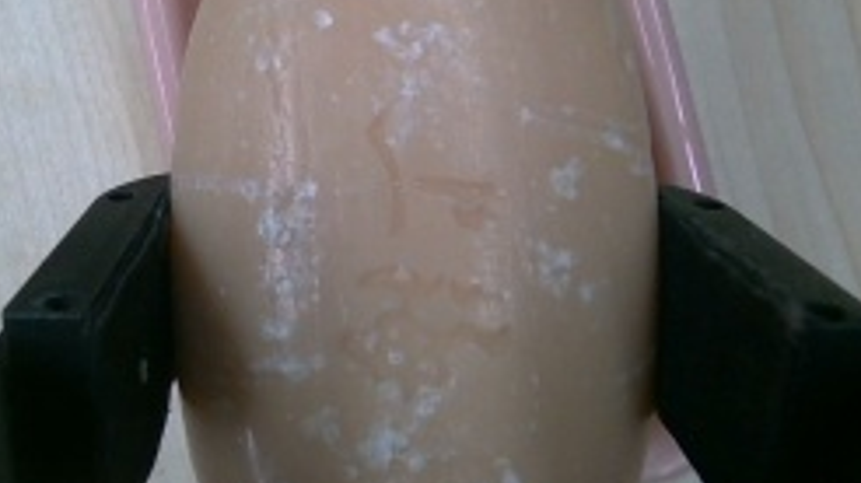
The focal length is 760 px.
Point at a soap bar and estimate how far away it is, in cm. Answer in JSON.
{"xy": [414, 246], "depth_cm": 6.9}
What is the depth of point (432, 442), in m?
0.068
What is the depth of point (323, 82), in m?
0.072
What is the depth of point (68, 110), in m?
0.158
